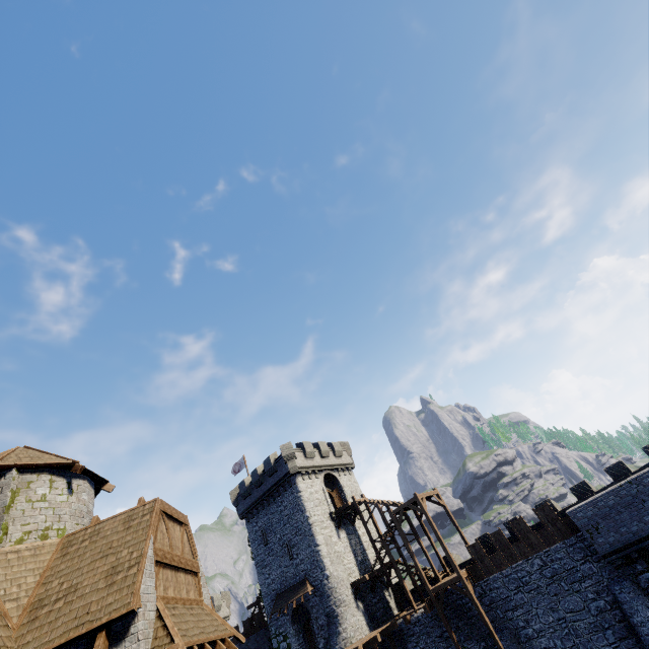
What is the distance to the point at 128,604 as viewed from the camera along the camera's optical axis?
806 cm

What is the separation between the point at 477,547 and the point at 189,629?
23407 millimetres

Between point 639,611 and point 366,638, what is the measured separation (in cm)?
1738

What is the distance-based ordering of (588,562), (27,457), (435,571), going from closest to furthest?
(27,457), (588,562), (435,571)

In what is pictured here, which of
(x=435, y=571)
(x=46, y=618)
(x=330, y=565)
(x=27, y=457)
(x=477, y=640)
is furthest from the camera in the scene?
(x=330, y=565)

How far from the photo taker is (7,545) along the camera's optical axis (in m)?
10.1

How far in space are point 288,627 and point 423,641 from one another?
12719 mm

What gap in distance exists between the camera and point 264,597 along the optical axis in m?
32.7

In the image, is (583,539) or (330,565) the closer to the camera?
(583,539)

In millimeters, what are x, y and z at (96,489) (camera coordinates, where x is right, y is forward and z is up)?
(-10140, 14453, -7339)

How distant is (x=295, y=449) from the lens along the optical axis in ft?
118

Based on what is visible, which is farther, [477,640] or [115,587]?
[477,640]

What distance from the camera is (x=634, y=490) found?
19750 mm

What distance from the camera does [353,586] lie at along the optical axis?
92.7 feet

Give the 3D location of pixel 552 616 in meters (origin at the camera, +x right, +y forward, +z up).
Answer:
(14.80, 21.09, -18.95)

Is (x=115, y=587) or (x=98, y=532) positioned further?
(x=98, y=532)

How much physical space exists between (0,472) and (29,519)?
6.66 feet

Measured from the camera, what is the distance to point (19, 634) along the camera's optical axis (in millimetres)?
7977

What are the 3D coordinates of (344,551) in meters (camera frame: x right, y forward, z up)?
(1.91, 31.31, -21.87)

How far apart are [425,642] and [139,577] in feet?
86.7

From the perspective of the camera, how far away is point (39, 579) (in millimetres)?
9328

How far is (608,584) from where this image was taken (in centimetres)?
1978

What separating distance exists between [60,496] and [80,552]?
10.2 ft
